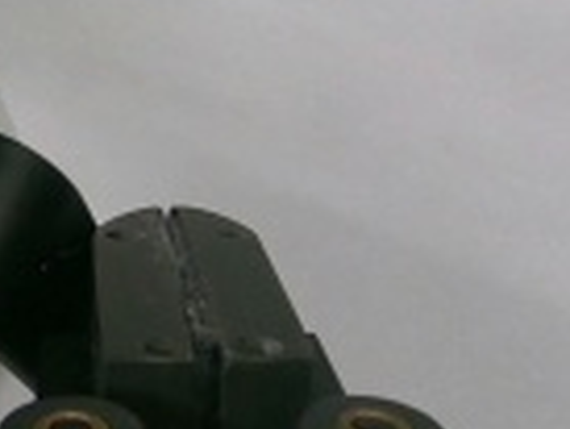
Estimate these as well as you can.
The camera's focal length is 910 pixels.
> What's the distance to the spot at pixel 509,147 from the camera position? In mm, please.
173
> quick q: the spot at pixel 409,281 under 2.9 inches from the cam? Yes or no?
no
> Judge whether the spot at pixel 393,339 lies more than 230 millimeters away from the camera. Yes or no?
no
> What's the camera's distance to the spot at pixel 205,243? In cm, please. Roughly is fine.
10
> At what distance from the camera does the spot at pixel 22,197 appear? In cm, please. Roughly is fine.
8
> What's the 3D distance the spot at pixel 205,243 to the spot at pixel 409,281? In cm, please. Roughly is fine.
7
